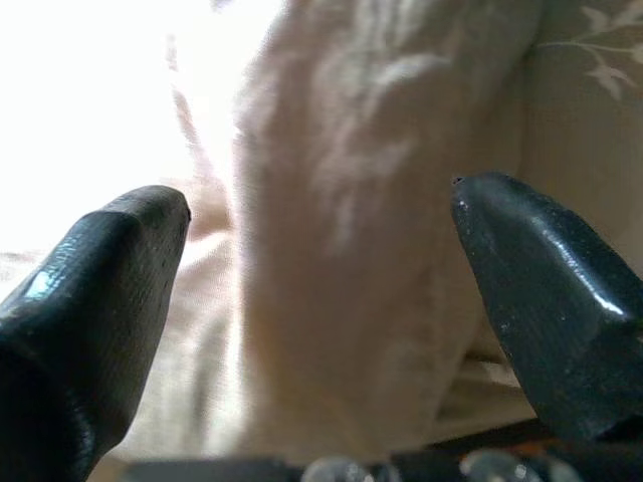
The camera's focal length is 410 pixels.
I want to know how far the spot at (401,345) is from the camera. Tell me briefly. Around 135 millimetres.
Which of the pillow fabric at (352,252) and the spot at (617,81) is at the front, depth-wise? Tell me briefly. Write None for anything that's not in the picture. the pillow fabric at (352,252)
